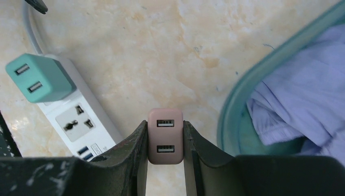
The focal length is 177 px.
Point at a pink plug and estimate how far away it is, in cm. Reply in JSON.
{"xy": [165, 136], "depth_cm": 12.3}
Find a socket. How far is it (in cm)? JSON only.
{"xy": [77, 118], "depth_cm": 19.9}
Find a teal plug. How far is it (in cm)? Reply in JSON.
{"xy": [39, 78], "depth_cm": 15.0}
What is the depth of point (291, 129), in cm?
20.7
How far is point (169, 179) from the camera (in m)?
0.241
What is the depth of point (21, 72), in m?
0.150
